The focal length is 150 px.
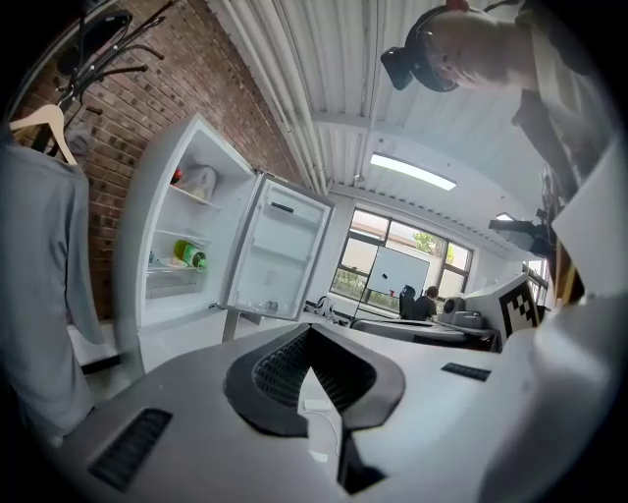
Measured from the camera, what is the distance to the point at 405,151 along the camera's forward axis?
170.7cm

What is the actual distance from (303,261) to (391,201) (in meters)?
3.217

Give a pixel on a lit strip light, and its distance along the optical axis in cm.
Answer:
[412,173], 159.3 cm

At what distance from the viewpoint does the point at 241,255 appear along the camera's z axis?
2.494 ft

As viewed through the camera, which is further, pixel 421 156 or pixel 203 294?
pixel 421 156

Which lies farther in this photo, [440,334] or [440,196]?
[440,196]

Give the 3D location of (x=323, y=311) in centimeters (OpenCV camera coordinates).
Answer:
(25.2, 133.9, 312.9)

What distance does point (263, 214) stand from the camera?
0.780 m

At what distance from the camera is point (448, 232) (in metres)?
2.970

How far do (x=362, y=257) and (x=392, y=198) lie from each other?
1.585 m

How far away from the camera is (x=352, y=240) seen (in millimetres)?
3435

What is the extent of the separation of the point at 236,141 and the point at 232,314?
153.5cm

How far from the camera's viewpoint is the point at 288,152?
2081 mm

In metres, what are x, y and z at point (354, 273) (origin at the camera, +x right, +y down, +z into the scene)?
(0.994, 0.517, 3.346)

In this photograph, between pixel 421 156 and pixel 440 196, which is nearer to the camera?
pixel 421 156

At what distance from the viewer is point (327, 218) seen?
92.4 centimetres

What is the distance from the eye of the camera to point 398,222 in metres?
3.384

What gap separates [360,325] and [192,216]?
1.163 meters

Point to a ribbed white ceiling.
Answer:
(294, 80)
